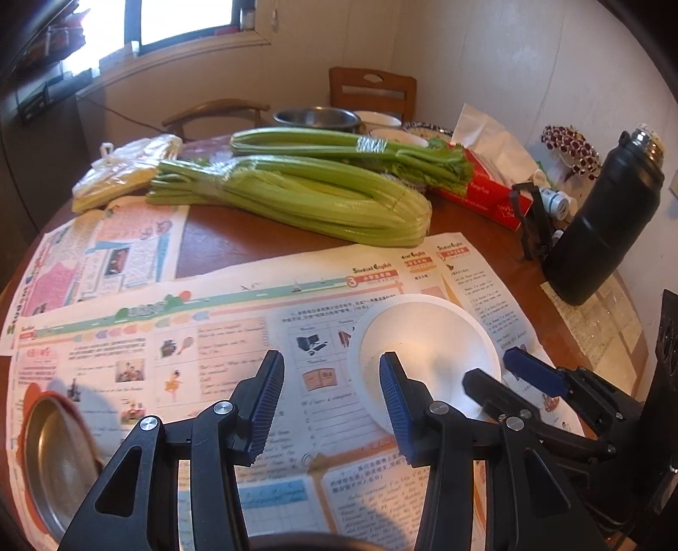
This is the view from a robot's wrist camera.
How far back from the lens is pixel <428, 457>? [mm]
63
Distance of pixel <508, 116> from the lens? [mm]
570
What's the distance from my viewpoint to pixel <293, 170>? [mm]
275
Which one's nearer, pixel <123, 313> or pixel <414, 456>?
pixel <414, 456>
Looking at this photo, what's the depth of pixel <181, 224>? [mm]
287
